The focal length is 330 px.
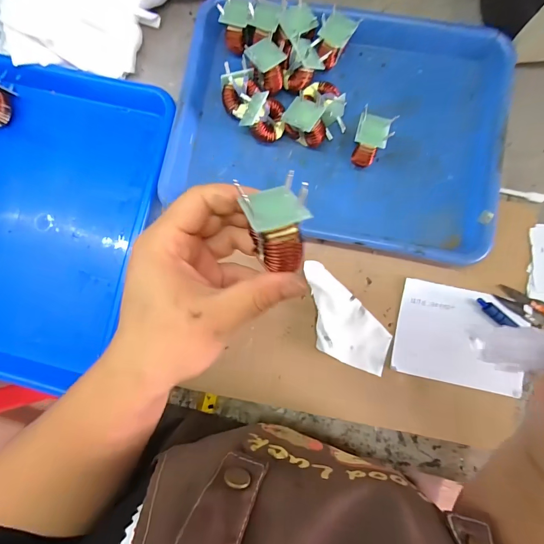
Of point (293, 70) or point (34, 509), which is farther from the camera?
point (293, 70)

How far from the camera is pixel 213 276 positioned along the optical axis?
21.5 centimetres

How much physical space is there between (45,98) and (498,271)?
1.741 feet

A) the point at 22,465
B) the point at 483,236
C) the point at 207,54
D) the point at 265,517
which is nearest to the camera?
the point at 265,517

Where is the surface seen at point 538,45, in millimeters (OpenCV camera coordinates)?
(259, -220, 336)

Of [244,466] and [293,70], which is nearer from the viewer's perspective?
[244,466]

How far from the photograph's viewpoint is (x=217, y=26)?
1.198 feet

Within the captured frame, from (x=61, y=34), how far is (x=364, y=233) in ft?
1.212

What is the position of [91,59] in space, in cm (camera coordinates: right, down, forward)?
(-19.4, -22.9, 35.5)

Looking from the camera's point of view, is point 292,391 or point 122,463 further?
point 292,391

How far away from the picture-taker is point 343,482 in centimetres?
22.2

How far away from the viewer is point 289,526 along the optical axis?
189 millimetres

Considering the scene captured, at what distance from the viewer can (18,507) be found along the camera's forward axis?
0.205 metres

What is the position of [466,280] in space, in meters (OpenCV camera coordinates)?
(0.202, 0.009, 0.354)

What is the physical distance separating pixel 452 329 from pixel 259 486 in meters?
0.242

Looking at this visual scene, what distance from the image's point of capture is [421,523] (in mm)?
207

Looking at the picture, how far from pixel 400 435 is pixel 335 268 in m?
0.184

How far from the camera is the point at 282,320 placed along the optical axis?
348mm

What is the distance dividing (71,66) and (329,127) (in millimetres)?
287

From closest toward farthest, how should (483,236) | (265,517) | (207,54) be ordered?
(265,517) → (483,236) → (207,54)

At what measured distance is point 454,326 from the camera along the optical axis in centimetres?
33.7

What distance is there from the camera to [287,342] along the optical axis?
345 millimetres

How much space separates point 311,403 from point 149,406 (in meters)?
0.198
